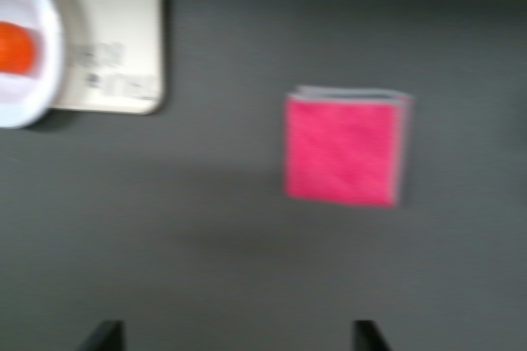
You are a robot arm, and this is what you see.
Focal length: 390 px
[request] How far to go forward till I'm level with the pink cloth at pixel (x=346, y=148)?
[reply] To be level with the pink cloth at pixel (x=346, y=148), the gripper must still advance 263 millimeters.
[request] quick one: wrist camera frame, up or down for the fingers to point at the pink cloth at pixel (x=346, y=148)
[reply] Pointing the TCP at the pink cloth at pixel (x=346, y=148) means moving it in the image up.
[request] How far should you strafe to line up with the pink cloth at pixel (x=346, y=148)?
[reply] To be in line with the pink cloth at pixel (x=346, y=148), the fingertips should slide 109 millimeters to the right.
